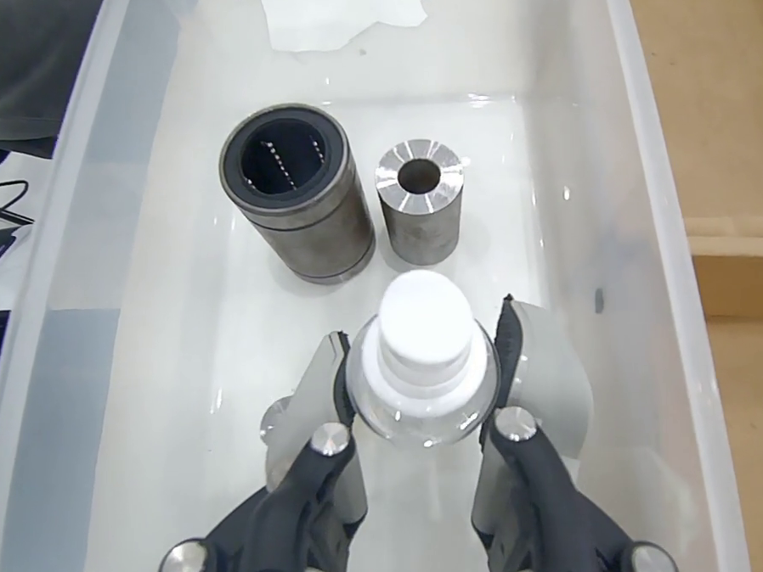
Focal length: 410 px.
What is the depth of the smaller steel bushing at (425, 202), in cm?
17.4
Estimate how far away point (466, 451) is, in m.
0.194
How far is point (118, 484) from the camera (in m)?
0.144
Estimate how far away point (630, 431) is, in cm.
13.3
